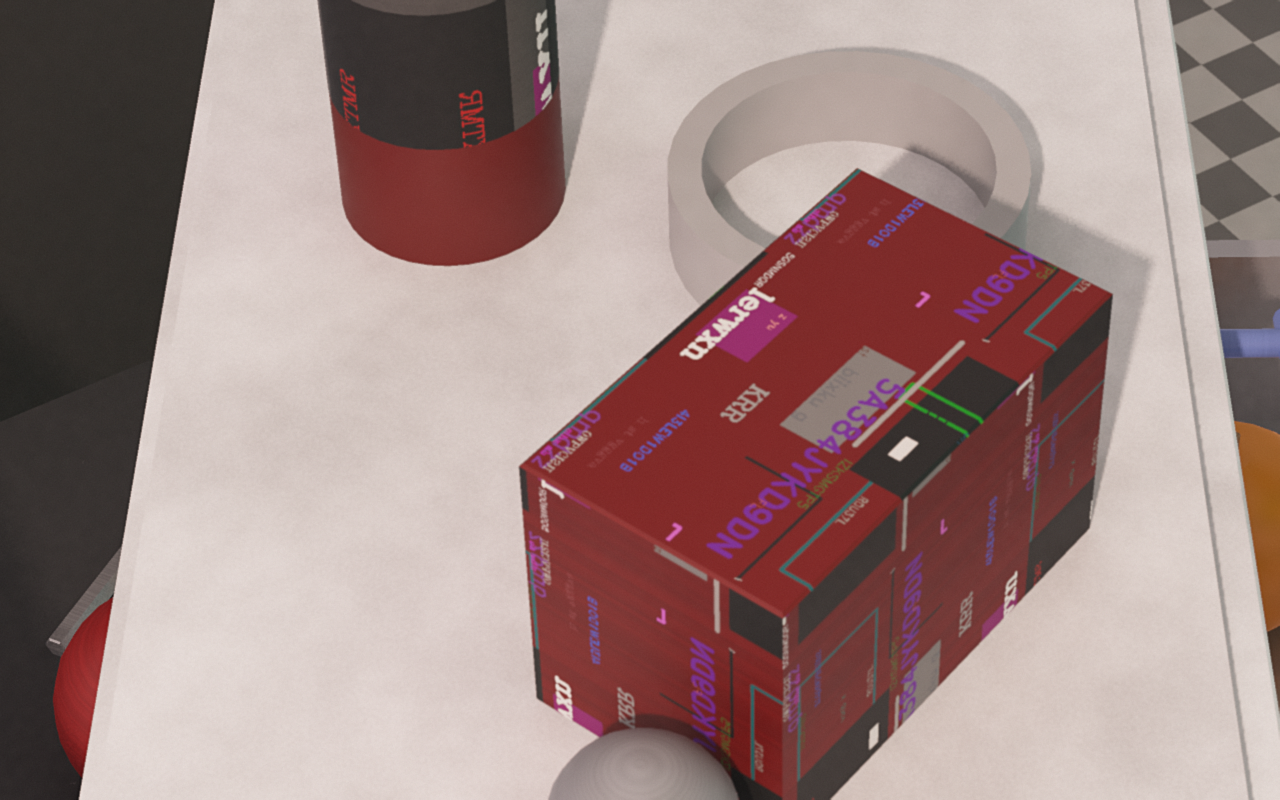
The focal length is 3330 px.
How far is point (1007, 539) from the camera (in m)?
0.758
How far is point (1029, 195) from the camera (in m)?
0.858
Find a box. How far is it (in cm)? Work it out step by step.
Pixel: (817, 491)
Edges: (584, 727), (1035, 255)
Size in the image = √((1035 - 584)² + (727 - 255)²) = 653 px
Actual size ≈ 14.7 cm
Distance = focal length · actual size / size in the image = 3330 · 14.7 / 653 = 75.0 cm
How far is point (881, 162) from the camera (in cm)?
89.5
